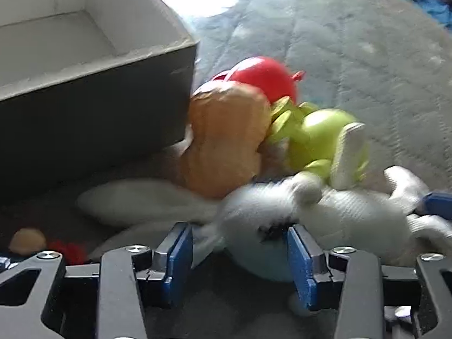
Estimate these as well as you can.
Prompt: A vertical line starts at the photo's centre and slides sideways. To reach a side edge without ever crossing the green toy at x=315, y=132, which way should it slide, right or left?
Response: left

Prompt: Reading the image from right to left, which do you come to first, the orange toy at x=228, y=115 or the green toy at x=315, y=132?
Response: the green toy

